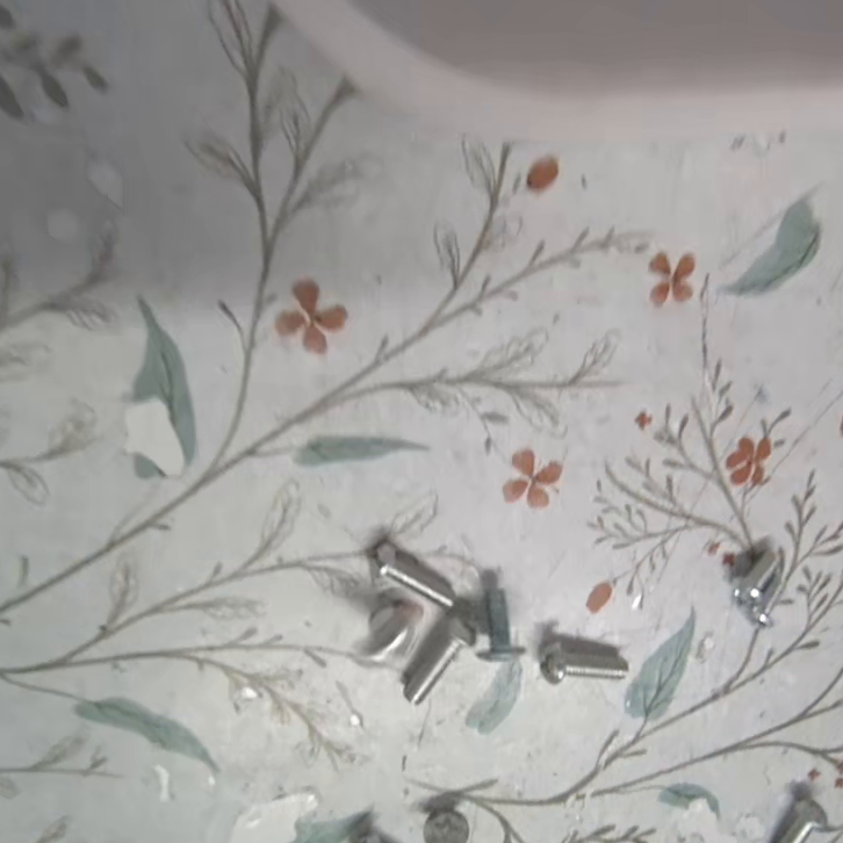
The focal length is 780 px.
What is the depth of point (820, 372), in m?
0.193
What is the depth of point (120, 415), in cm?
16.2
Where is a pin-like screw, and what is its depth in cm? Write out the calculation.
Position in the image: (403, 570)
Edge pixels: (372, 552), (454, 603)
Size in pixels = sqrt((454 - 372)^2 + (603 - 552)^2) = 97 px
Actual size: about 2.3 cm
Distance = focal length * actual size / size in pixels = 780 * 2.3 / 97 = 18.5 cm
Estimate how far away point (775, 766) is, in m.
0.223
